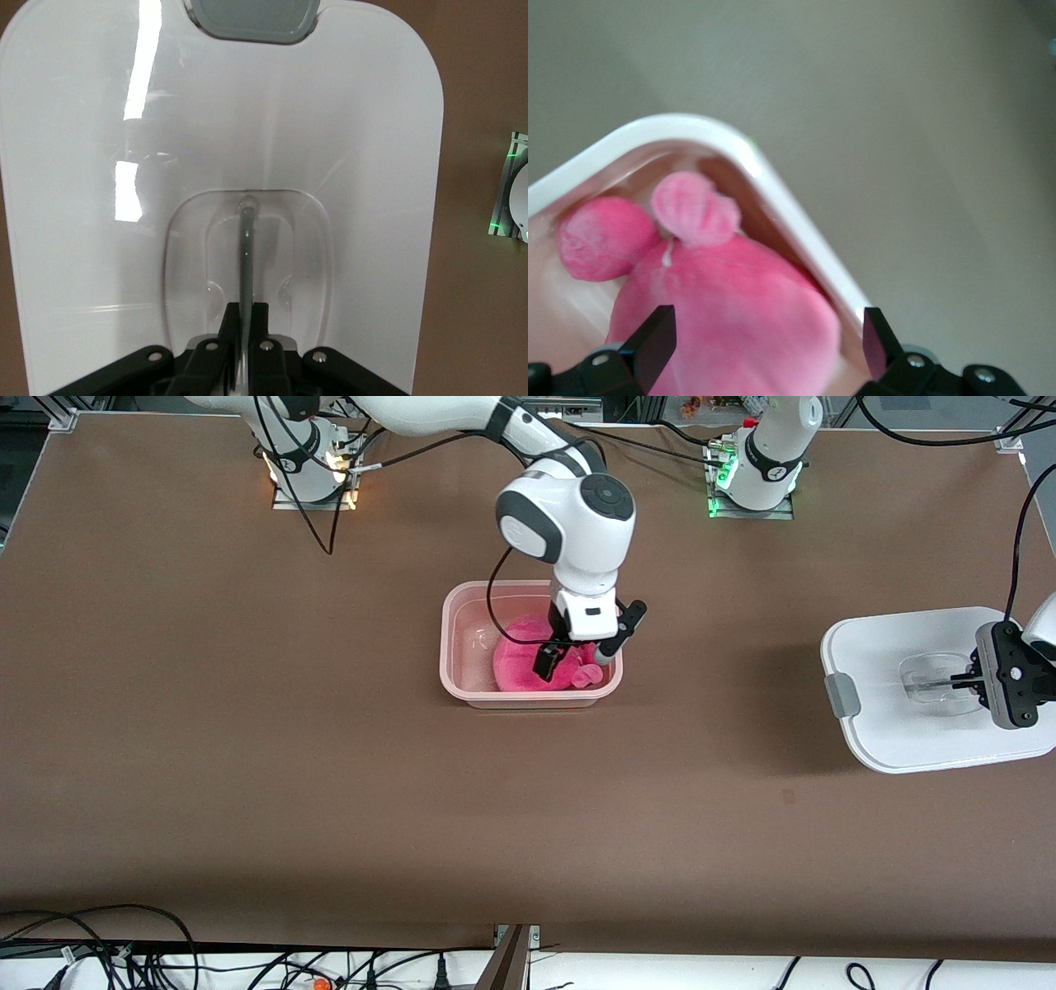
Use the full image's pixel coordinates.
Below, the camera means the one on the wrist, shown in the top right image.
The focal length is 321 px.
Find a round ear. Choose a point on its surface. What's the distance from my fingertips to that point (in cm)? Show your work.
Where the fingertips would meet: at (772, 315), depth ~ 16.4 cm
Round ear: at (693, 207), depth ~ 21.6 cm
Ahead = object depth - fingertip depth = 21.6 - 16.4 = 5.2 cm
Right of the fingertips ~ -5.7 cm
Down from the fingertips ~ -5.4 cm
Straight-line distance = sqrt(ahead**2 + right**2 + down**2) = sqrt(5.2**2 + (-5.7)**2 + (-5.4)**2) = 9.4 cm
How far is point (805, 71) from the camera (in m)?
0.332
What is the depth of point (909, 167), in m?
0.371
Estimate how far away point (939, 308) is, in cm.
40.0
